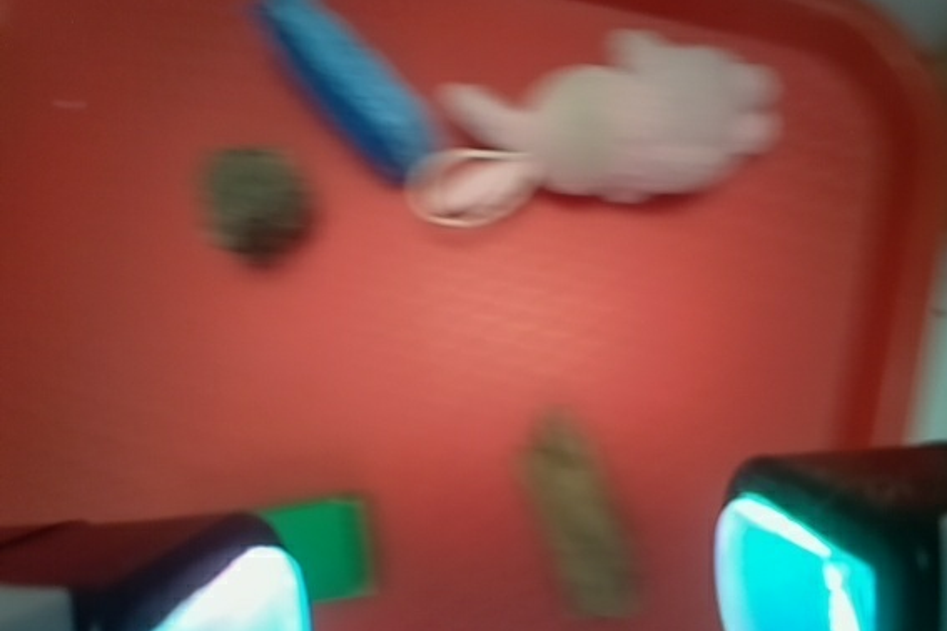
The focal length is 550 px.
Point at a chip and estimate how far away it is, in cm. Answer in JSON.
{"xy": [583, 513], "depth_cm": 17.0}
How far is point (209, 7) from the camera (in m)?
0.195
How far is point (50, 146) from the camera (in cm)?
18.7
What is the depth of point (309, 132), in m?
0.189
